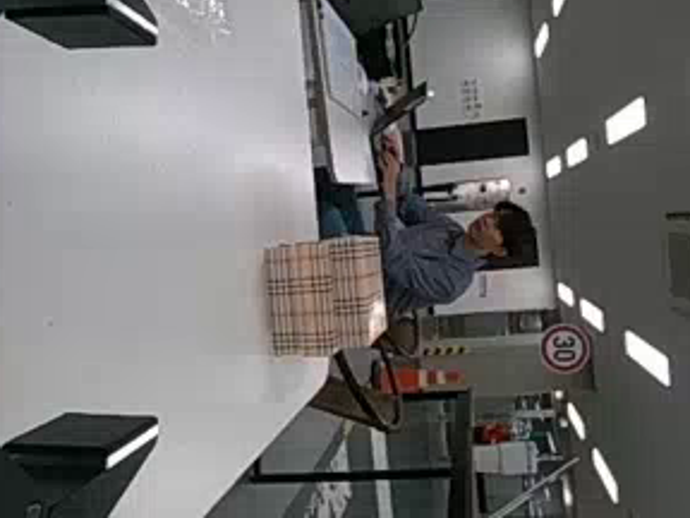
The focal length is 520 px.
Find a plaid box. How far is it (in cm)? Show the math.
Pixel: (324, 274)
Edge pixels: (321, 243), (332, 352)
Span in the image = sqrt((332 - 321)^2 + (352 - 243)^2) = 110 px
Physical span: about 10.0 cm
Distance = focal length * physical span / span in the image = 520 * 10.0 / 110 = 47.3 cm
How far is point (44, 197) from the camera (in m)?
0.24
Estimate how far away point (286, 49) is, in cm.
61.6
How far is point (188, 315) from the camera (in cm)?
35.2
